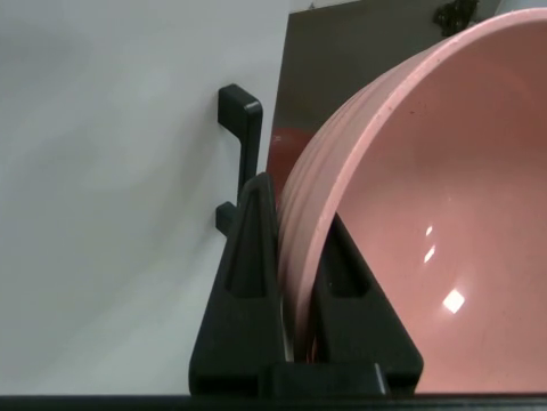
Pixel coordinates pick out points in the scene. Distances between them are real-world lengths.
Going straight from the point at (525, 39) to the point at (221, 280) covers 4.1 in.
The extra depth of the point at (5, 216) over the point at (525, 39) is 1.5 in.
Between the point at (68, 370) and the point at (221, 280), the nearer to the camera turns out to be the point at (221, 280).
